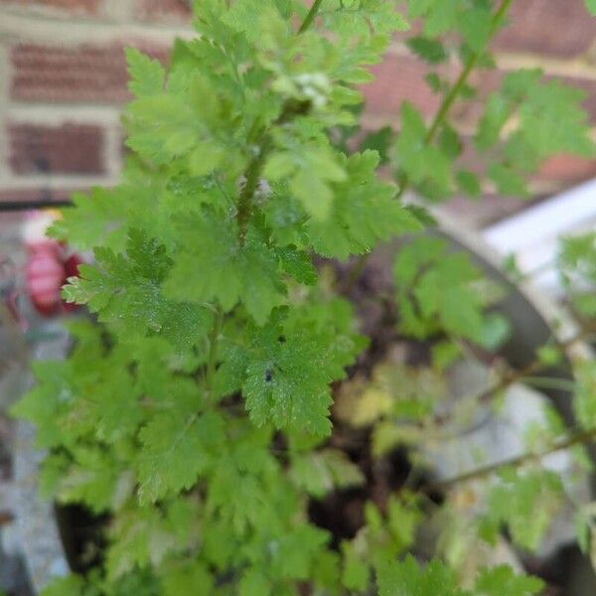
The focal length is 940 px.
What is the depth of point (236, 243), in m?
0.729
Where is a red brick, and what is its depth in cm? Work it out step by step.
Location: (73, 73)
Endpoints: (13, 76), (164, 59)
Span in pixels = √((164 − 13)² + (76 − 59)²) = 152 px
Real span ≈ 19.8 cm
Distance from the camera = focal length × real span ÷ span in pixels = 940 × 19.8 ÷ 152 = 122.4 cm
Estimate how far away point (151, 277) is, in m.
0.775
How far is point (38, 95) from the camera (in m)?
1.237
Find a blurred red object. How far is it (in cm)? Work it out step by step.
Location: (47, 266)
Endpoints: (40, 214), (54, 314)
Span in pixels = √((54 − 40)² + (314 − 214)²) = 101 px
Real span ≈ 12.5 cm
Distance from the camera = focal length × real span ÷ span in pixels = 940 × 12.5 ÷ 101 = 116.3 cm
